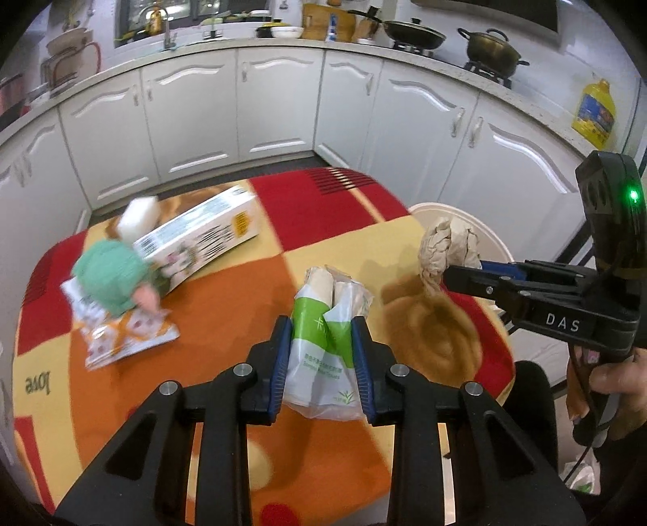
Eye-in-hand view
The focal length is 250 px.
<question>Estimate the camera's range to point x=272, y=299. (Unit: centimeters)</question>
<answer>21.3</answer>
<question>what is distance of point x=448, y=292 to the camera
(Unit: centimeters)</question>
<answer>23.8</answer>
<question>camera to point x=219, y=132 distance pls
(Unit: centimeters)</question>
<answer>106.1</answer>
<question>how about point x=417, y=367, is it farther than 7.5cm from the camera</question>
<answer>Yes</answer>
